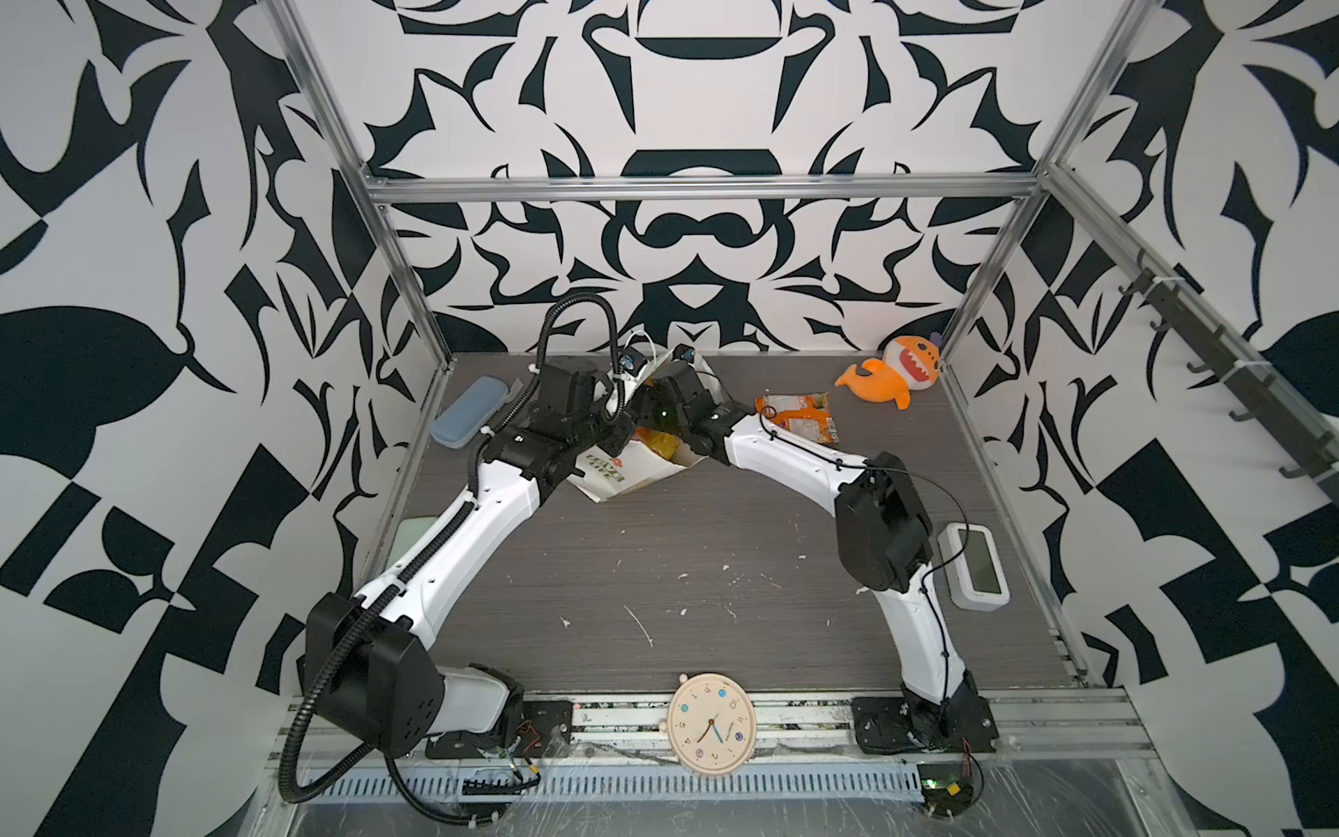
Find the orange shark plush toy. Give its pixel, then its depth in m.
(912, 362), 1.112 m
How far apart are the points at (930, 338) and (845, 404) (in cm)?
24.6
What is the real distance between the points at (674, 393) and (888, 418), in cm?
58.8
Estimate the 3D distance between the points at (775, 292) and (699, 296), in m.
0.166
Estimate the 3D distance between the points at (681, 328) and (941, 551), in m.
0.697
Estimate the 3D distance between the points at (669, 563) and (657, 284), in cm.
58.5
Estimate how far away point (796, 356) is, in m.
1.273
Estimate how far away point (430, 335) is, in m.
1.192
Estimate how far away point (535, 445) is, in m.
0.592
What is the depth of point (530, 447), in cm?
56.2
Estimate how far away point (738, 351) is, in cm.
127.8
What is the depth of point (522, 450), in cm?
56.5
